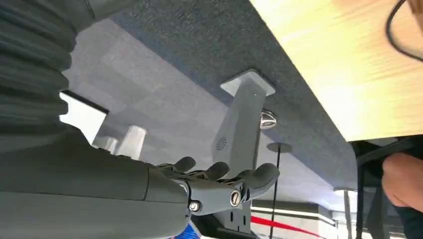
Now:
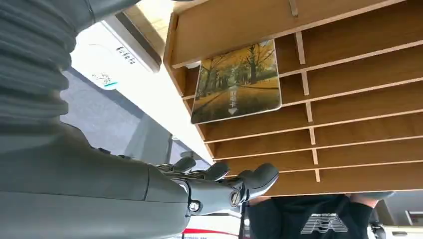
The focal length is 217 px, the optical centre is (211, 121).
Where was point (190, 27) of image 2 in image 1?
out of view
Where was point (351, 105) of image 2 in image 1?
out of view
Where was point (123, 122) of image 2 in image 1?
[212, 110]
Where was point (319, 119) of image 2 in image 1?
out of view
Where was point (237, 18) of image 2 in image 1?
out of view
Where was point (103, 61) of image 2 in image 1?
out of view
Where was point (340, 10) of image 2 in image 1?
out of view
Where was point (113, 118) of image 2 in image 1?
[203, 106]
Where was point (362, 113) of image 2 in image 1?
out of view
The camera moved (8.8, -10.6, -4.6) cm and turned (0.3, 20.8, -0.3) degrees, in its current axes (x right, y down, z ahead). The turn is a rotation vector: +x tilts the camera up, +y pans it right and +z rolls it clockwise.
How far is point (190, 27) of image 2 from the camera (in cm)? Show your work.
Match in image 1: out of view, so can't triangulate
Depth by eye ≈ 18.7 cm
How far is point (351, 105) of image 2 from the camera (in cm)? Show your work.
Match in image 1: out of view, so can't triangulate
Depth by eye ≈ 17.2 cm
